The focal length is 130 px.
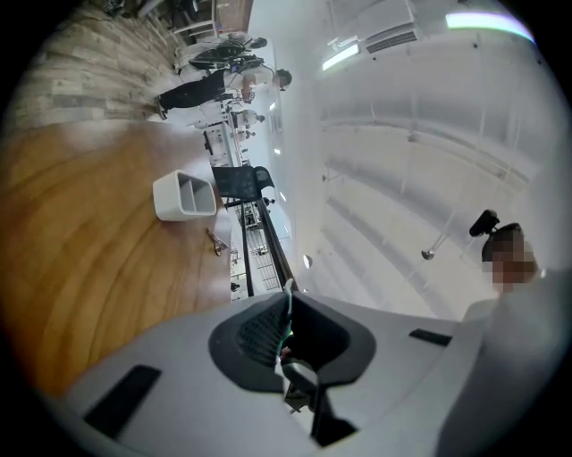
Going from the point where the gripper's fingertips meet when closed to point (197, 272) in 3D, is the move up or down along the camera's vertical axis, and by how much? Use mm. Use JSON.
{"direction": "down", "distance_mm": 74}

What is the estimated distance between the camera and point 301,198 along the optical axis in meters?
4.66

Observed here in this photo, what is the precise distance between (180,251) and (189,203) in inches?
4.44

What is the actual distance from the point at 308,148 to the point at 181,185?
435.7 cm

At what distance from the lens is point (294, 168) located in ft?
13.38

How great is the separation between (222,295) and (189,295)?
21.7 centimetres

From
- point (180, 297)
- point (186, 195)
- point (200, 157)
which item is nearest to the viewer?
point (180, 297)

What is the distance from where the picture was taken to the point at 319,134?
363.8 centimetres

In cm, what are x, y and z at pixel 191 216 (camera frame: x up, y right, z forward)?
(2.2, -20.5, 25.5)

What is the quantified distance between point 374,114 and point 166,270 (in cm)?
362.2

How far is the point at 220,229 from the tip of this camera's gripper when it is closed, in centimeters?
61.3

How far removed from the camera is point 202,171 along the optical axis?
1.681 feet

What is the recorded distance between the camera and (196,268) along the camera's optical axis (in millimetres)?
320

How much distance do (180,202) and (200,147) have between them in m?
0.47

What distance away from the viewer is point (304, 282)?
6.35 metres

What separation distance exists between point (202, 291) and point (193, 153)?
484mm

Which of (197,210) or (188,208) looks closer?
(188,208)

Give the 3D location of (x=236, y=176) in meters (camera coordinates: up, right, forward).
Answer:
(0.484, -0.480, 1.199)

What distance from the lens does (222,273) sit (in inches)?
20.38

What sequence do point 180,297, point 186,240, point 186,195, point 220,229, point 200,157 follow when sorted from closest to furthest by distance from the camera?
point 180,297 → point 186,195 → point 186,240 → point 200,157 → point 220,229

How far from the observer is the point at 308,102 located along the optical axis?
9.821ft

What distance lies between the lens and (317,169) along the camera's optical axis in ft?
14.21

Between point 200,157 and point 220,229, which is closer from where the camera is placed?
point 200,157

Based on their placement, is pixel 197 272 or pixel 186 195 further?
pixel 197 272

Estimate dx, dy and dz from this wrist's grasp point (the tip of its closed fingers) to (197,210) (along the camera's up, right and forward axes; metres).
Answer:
(0.097, -0.240, 0.204)

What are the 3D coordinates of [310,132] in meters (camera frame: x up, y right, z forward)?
(2.841, 0.718, 3.531)
